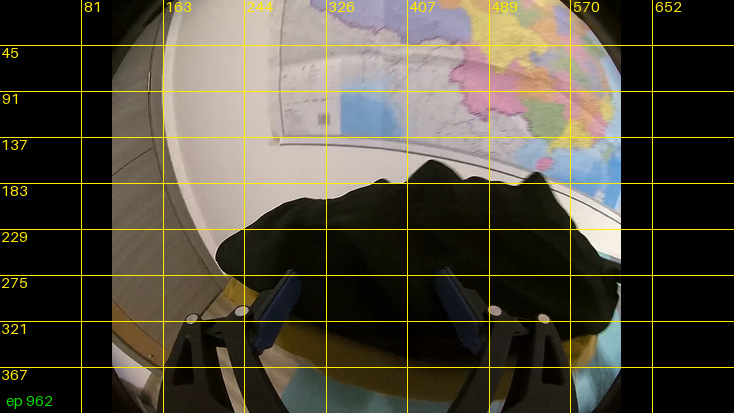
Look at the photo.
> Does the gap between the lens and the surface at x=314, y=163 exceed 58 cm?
No
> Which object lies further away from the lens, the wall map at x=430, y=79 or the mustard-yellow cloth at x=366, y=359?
The wall map
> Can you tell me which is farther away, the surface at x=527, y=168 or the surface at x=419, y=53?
The surface at x=527, y=168
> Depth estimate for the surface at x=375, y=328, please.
Around 11.8 cm
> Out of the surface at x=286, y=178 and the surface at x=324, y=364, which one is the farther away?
The surface at x=286, y=178
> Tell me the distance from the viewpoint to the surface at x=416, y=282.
Around 12.4 cm
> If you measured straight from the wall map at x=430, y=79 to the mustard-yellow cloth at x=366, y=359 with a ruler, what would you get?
Around 33.5 cm
